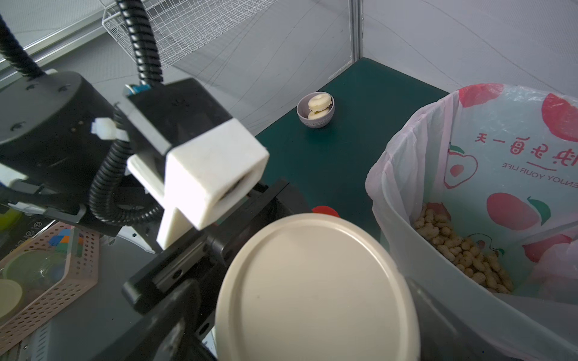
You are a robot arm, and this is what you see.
Input: Robot, is the lid near x=316, y=298 under 0.8 centimeters from your finger tips?
Output: No
